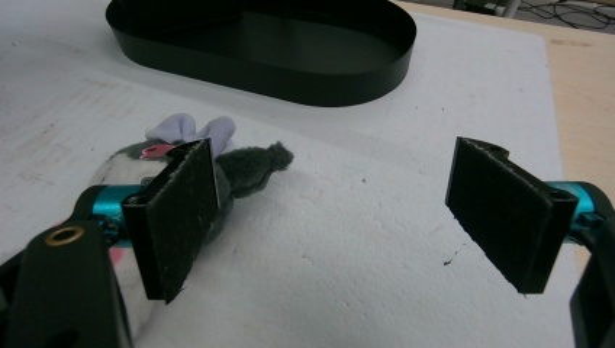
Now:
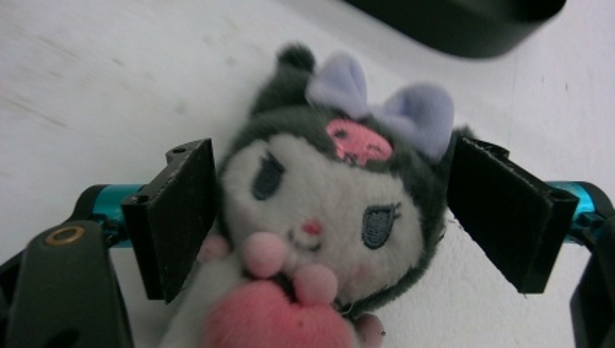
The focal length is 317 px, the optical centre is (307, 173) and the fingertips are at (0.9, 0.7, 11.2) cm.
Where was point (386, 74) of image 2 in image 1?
[268, 128]
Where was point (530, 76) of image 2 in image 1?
[403, 107]
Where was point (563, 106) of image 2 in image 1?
[437, 123]
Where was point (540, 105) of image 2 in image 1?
[411, 126]
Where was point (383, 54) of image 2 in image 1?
[267, 115]
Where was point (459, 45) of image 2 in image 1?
[335, 99]
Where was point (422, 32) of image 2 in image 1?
[299, 96]
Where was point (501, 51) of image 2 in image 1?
[377, 96]
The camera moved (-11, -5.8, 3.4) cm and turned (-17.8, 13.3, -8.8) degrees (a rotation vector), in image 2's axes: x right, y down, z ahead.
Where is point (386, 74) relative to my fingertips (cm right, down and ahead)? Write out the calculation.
Match in image 1: (268, 128)
Lens distortion: small
With the camera's turn undone = (268, 128) rotated by (17.8, -13.3, 8.8) degrees = (198, 0)
Disparity in x = 198 - 386 = -188 px
Pixels from centre = 198 - 307 = -109 px
Depth = (focal length × move right - pixels from centre × move ahead) / disparity = (317 × (-11) - (-109) × 3.4) / (-188) = (-3487 - (-370.6)) / (-188) = -3116.4 / (-188) = 16.6 cm
Right of the camera = (x - centre x) × depth / focal length = (386 - 307) × 16.6 / 317 = 4.1 cm
Down from the camera = (y - centre y) × depth / focal length = (74 - 173) × 16.6 / 317 = -5.2 cm
Offset = (right, down, depth) - fingertips = (4.1, -5.2, 16.6) - (0.9, 0.7, 11.2) = (3.2, -5.9, 5.4) cm
Between the fingers? no
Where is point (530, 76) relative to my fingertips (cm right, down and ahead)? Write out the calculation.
Match in image 1: (403, 107)
Lens distortion: small
With the camera's turn undone = (403, 107) rotated by (17.8, -13.3, 8.8) degrees = (350, 11)
Disparity in x = 350 - 530 = -180 px
Pixels from centre = 350 - 307 = 43 px
Depth = (focal length × move right - pixels from centre × move ahead) / disparity = (317 × (-11) - 43 × 3.4) / (-180) = (-3487 - 146.2) / (-180) = -3633.2 / (-180) = 20.2 cm
Right of the camera ≈ 14.4 cm
Down from the camera ≈ -6.3 cm
Offset = (right, down, depth) - fingertips = (14.4, -6.3, 20.2) - (0.9, 0.7, 11.2) = (13.5, -7.0, 9.0) cm
Between the fingers? no
